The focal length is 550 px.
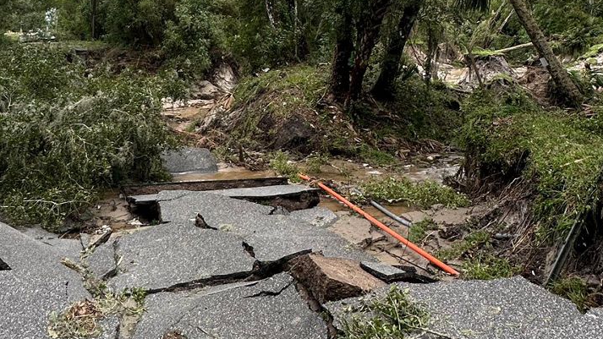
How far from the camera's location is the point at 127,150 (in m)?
6.97

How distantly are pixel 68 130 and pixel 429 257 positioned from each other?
428cm

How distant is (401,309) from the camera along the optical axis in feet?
9.37

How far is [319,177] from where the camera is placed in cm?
832

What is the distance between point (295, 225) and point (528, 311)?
108 inches

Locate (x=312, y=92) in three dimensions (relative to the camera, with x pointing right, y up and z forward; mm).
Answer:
(199, 1519, 10718)

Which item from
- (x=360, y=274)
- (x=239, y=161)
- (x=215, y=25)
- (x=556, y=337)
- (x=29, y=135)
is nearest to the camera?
(x=556, y=337)

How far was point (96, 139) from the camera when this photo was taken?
6.62 m

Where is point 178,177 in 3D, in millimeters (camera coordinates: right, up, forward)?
(-1833, -116, 8131)

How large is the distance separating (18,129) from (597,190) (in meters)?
5.58

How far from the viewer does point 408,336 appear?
2675 mm

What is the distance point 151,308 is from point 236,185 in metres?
3.82

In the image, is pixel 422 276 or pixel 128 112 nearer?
pixel 422 276

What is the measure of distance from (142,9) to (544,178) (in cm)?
1785

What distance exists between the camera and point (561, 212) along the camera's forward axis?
4.25 metres

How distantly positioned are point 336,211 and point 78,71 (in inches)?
175

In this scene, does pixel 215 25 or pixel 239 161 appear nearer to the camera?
pixel 239 161

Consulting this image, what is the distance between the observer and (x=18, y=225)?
540cm

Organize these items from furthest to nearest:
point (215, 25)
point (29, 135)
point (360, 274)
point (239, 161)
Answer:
point (215, 25)
point (239, 161)
point (29, 135)
point (360, 274)

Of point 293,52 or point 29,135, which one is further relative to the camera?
point 293,52

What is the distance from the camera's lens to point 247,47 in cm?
1611

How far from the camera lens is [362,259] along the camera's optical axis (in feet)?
14.6

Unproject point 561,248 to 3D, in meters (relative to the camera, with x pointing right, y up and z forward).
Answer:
(1.61, -0.48, 3.59)
